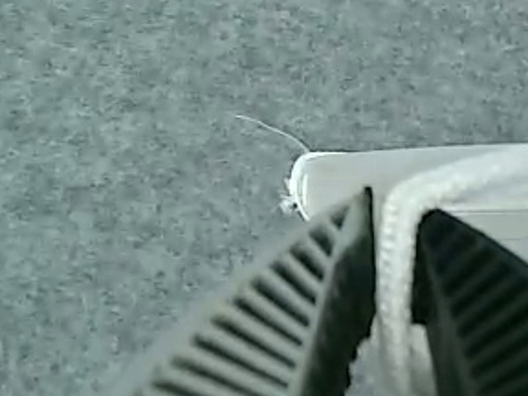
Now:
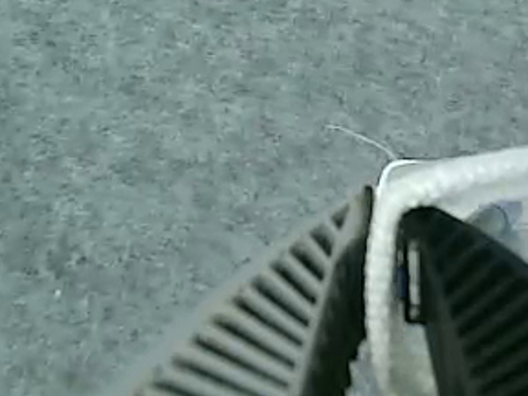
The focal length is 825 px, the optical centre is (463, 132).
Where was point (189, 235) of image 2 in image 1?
[96, 259]
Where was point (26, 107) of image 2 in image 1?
out of view
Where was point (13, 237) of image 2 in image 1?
out of view
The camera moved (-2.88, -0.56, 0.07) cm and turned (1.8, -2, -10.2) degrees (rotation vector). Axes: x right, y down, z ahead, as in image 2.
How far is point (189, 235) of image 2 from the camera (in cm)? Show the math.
Match in image 1: (96, 259)
Lens distortion: small
Without the rotation = (96, 259) rotated by (-1.8, 2, 10.2) degrees = (110, 220)
Shift in x = 110 - 189 = -79 px
Pixels from centre = 110 - 463 = -353 px
Depth = (focal length × move right - pixels from centre × move ahead) / shift = (825 × (-2.88) - (-353) × 0.07) / (-79) = (-2376 - (-24.71)) / (-79) = -2351.29 / (-79) = 29.8 cm
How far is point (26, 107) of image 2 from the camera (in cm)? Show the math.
Match in image 1: out of view, so can't triangulate
Depth ≈ 30.5 cm
